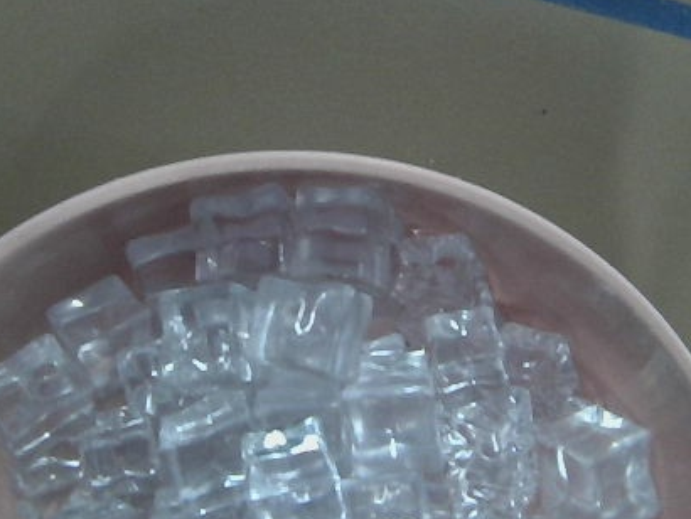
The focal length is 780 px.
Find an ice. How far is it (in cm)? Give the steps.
Position in the image: (240, 224)
Endpoints: (201, 239), (283, 232)
Apparent size = √((283 − 201)² + (239 − 232)²) = 82 px
Actual size ≈ 2.1 cm
Distance = focal length × actual size ÷ apparent size = 780 × 2.1 ÷ 82 = 20.0 cm
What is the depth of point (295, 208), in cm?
18.8
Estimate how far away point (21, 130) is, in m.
0.246
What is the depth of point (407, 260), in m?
0.202
